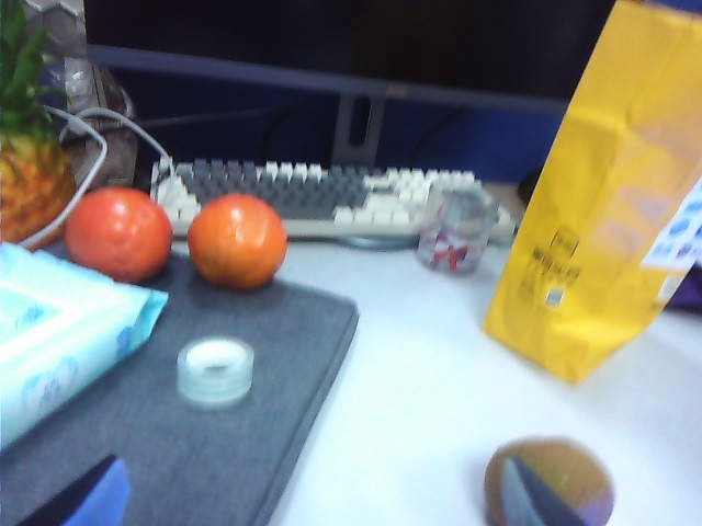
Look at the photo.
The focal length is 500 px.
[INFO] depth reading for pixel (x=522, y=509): 8.3 cm.
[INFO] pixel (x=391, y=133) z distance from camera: 73.0 cm.
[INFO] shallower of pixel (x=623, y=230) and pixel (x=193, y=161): Pixel (x=623, y=230).
